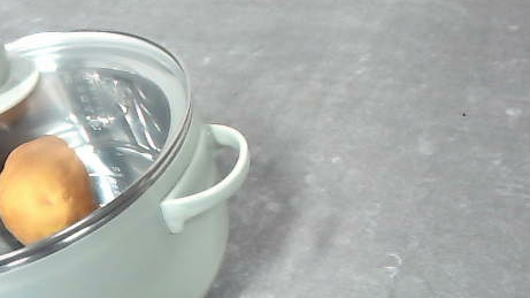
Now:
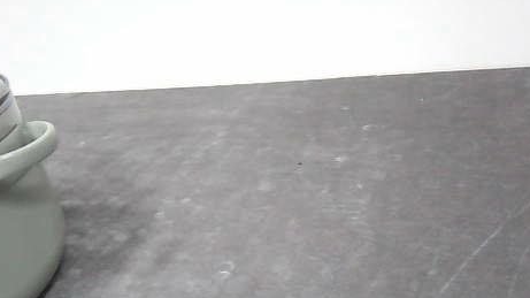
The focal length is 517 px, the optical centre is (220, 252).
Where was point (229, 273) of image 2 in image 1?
[397, 269]
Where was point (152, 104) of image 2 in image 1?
[275, 1]
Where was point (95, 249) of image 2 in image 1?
[250, 221]
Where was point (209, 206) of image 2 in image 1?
[364, 171]
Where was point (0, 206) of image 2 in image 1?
[192, 224]
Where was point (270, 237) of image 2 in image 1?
[439, 224]
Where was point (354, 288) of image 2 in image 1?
out of view
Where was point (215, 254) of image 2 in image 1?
[379, 242]
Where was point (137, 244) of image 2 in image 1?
[292, 218]
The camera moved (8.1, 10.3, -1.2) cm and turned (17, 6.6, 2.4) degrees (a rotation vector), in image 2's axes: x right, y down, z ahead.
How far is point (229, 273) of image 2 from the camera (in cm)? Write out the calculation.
Match in image 1: (397, 269)
Lens distortion: small
Corrected for the turn = (397, 269) rotated by (-17, -6.6, -2.4) degrees = (344, 419)
Shift in y = 419 - 273 = 146 px
Pixels from centre = 419 - 252 = 167 px
Depth = (focal length × move down - pixels from centre × move ahead) / shift = (517 × 10.3 - 167 × (-1.2)) / 146 = (5325.1 - (-200.4)) / 146 = 5525.5 / 146 = 37.8 cm
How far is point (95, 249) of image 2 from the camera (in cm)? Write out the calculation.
Match in image 1: (250, 221)
Lens distortion: small
Corrected for the turn = (250, 221) rotated by (-17, -6.6, -2.4) degrees = (192, 377)
Shift in y = 377 - 249 = 128 px
Pixels from centre = 377 - 252 = 125 px
Depth = (focal length × move down - pixels from centre × move ahead) / shift = (517 × 10.3 - 125 × (-1.2)) / 128 = (5325.1 - (-150)) / 128 = 5475.1 / 128 = 42.8 cm
